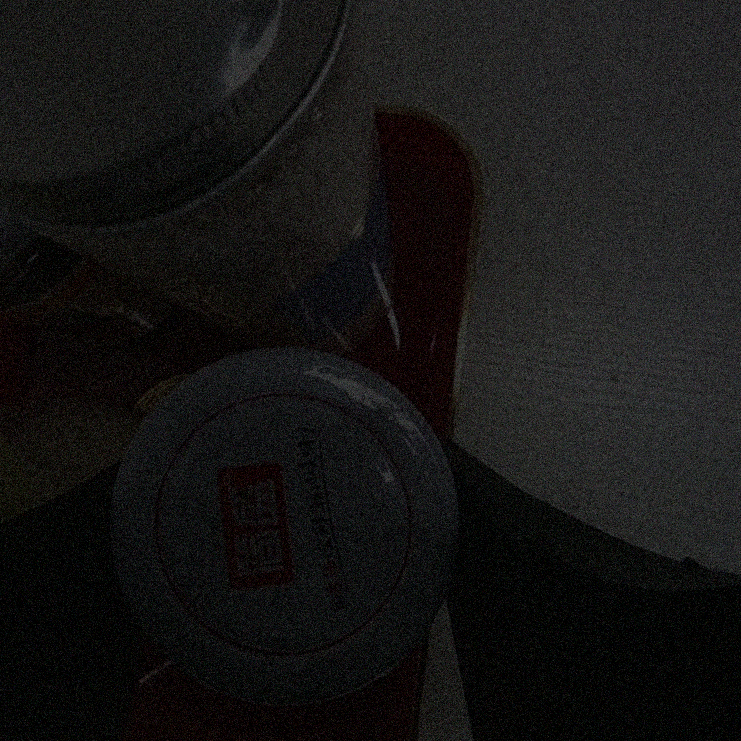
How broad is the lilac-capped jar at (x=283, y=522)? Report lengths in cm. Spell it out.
six centimetres

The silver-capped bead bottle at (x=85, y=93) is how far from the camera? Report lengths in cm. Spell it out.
six centimetres

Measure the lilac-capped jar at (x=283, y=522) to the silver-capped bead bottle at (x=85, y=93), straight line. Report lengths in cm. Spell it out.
seven centimetres

